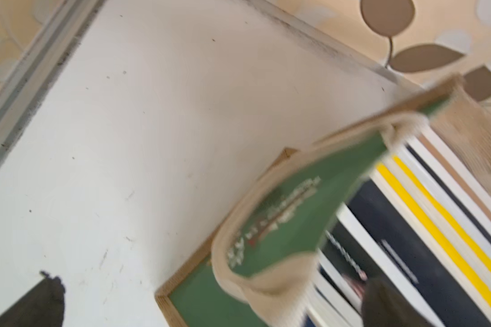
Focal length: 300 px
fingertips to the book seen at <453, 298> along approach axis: 84 millimetres.
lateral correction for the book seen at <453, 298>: Right.
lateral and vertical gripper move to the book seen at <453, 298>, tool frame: Right: 181 millimetres / down: 124 millimetres.
